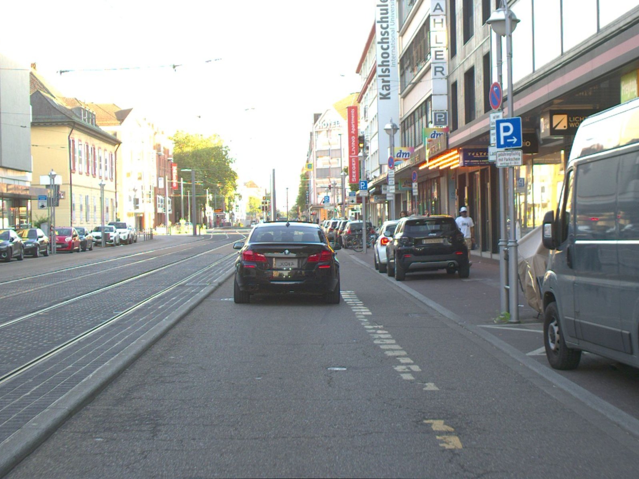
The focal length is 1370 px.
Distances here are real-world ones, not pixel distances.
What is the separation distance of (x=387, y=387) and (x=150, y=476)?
445 centimetres

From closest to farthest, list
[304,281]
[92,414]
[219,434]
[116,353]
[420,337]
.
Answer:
[219,434] → [92,414] → [116,353] → [420,337] → [304,281]

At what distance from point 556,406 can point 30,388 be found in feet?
14.6

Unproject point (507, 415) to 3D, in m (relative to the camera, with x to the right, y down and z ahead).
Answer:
(1.46, 1.36, 10.64)

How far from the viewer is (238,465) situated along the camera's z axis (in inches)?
335

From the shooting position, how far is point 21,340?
16.6 m

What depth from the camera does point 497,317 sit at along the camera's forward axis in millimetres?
20404

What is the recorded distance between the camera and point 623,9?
24.4 metres

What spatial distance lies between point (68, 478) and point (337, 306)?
1564 centimetres

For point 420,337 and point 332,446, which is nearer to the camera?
point 332,446

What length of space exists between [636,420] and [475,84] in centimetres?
4003

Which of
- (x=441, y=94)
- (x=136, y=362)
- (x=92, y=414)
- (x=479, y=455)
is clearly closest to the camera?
(x=479, y=455)

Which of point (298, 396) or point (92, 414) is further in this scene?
point (298, 396)

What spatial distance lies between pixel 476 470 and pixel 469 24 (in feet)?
152

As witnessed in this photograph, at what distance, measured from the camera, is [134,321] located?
19.2 metres

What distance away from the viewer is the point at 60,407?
10502 millimetres

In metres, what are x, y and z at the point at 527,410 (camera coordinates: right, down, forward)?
(1.66, 1.36, 10.91)

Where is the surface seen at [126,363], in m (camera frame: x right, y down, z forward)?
(-1.91, 1.22, 13.58)

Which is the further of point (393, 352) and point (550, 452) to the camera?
point (393, 352)

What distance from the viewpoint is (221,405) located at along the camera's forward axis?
11.1 meters

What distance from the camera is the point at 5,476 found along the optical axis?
7727 millimetres

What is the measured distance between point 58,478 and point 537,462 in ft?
9.78

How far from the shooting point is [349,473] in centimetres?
822
